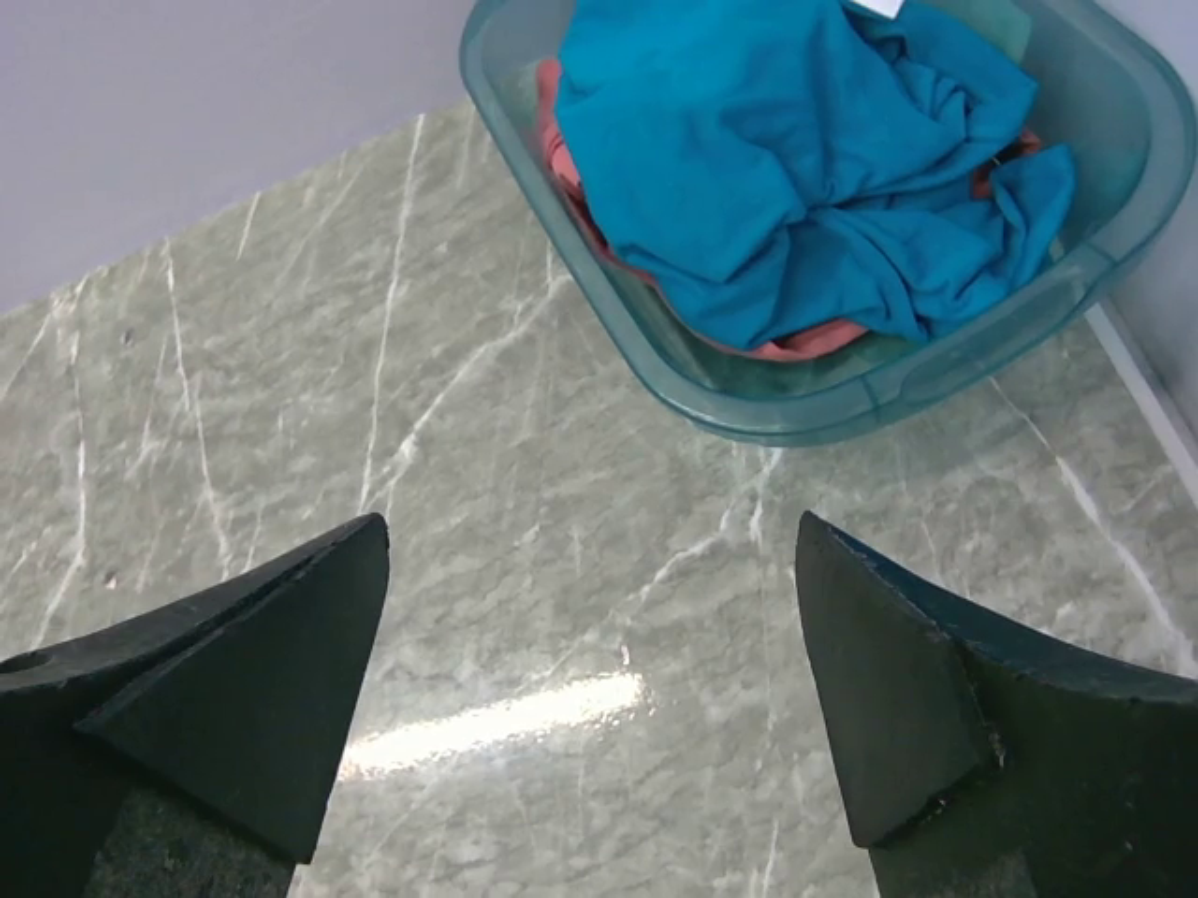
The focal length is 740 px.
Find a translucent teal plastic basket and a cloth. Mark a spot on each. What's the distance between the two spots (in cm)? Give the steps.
Translucent teal plastic basket: at (1116, 103), depth ≈ 30.8 cm
Cloth: at (775, 154), depth ≈ 32.7 cm
Offset in the image plane ≈ 14.1 cm
Depth offset = 32.7 - 30.8 = 1.9 cm
Straight-line distance = √(offset in the image plane² + depth offset²) = √(14.1² + 1.9²) = 14.2 cm
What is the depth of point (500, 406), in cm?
43.8
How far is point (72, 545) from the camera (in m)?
0.514
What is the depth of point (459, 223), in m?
0.501
